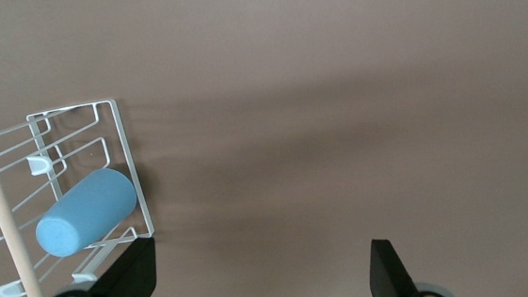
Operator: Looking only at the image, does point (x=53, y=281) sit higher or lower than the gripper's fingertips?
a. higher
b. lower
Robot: b.
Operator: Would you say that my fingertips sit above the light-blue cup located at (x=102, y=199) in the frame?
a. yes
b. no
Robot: b.
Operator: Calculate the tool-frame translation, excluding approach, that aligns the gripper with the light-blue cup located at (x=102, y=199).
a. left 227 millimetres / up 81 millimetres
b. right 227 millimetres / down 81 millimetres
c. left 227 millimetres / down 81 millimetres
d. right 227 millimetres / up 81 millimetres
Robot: c.
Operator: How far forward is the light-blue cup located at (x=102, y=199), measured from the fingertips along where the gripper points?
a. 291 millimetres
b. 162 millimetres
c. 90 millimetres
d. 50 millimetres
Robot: a.
